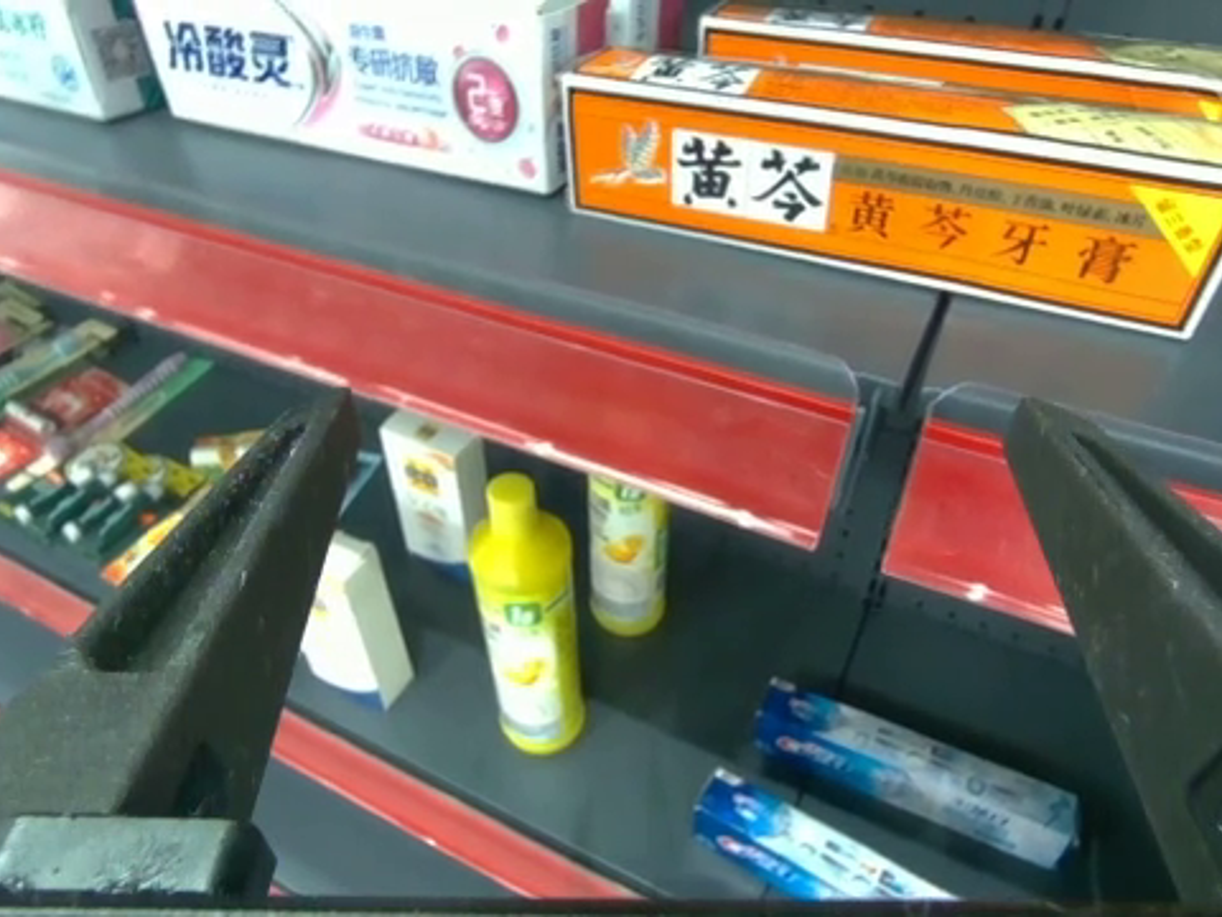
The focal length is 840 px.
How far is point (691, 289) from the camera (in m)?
0.250
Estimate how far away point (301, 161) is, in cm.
33.0
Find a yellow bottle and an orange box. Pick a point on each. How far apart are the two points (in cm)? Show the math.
Yellow bottle: pixel (523, 538), depth ≈ 46.2 cm
Orange box: pixel (1218, 85), depth ≈ 25.0 cm
Offset in the image plane ≈ 27.7 cm
Depth offset = 46.2 − 25.0 = 21.2 cm
Straight-line distance = √(offset in the image plane² + depth offset²) = √(27.7² + 21.2²) = 34.9 cm
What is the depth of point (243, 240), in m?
0.293
